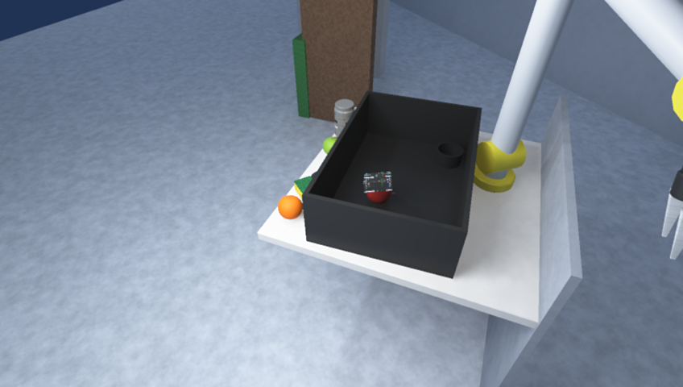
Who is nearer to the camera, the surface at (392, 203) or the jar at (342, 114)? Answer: the surface at (392, 203)
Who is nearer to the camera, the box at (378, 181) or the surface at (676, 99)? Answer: the surface at (676, 99)
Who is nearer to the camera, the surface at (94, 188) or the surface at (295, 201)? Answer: the surface at (295, 201)
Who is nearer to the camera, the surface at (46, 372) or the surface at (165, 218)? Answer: the surface at (46, 372)
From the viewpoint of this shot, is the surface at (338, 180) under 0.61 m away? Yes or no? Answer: no
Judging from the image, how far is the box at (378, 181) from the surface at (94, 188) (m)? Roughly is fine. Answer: 1.9 m
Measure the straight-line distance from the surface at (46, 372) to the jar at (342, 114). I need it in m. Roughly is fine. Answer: 1.4 m
